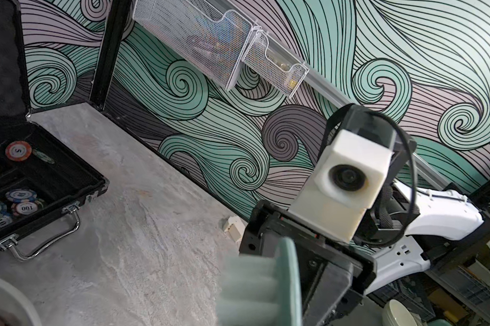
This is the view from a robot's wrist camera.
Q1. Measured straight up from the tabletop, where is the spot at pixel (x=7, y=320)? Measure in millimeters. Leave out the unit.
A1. 133

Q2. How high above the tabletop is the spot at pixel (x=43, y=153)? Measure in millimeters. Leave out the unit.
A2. 29

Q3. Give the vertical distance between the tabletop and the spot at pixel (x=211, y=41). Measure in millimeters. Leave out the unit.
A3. 343

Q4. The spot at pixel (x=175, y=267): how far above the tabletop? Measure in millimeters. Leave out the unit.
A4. 0

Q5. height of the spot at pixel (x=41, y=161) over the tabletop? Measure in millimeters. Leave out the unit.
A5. 27

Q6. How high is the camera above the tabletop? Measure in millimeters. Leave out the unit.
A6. 475

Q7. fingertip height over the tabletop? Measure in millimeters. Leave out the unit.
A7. 394

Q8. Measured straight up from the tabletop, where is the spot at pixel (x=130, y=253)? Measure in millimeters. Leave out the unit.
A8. 0

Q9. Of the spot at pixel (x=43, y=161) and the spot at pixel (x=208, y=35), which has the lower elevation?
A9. spot at pixel (x=43, y=161)

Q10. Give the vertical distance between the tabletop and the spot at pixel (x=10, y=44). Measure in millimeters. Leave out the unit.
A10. 182

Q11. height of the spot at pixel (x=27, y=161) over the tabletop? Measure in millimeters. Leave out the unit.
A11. 23

